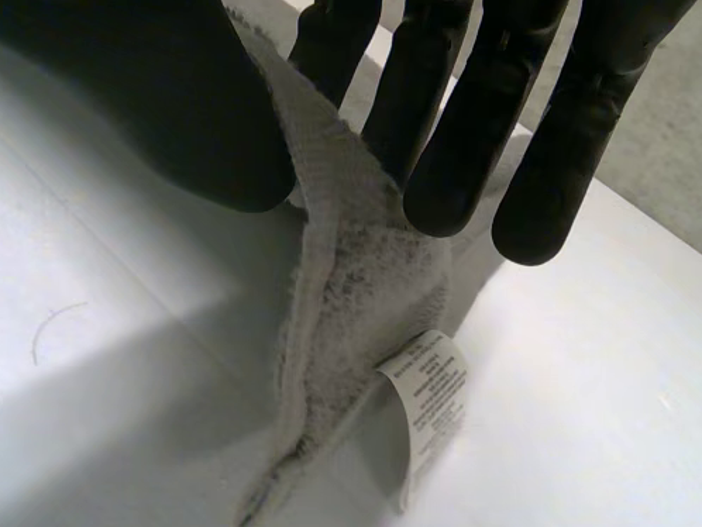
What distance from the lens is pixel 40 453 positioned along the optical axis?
0.26m

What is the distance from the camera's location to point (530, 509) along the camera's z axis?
294mm

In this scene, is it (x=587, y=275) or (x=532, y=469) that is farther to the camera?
(x=587, y=275)

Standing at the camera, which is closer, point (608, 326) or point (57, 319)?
point (57, 319)

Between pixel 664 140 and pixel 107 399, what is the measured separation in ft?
1.85

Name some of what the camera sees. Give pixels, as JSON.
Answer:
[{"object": "towel", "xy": [343, 298]}, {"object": "white care label", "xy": [427, 388]}]

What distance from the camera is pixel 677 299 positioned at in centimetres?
50.7

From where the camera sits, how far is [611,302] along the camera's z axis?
1.550ft

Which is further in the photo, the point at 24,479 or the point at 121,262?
the point at 121,262

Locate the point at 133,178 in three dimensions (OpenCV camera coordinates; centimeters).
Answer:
(-14.9, -5.9, 38.1)

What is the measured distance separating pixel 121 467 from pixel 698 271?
548 millimetres

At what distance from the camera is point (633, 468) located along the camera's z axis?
0.34 meters

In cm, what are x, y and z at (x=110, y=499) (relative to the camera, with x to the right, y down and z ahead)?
(-11.0, 10.8, 25.8)

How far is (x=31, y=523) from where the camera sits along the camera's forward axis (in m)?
0.24

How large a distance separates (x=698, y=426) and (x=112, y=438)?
0.38m

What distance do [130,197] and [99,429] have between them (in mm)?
158

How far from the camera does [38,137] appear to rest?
371mm

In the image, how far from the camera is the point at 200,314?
0.34 m
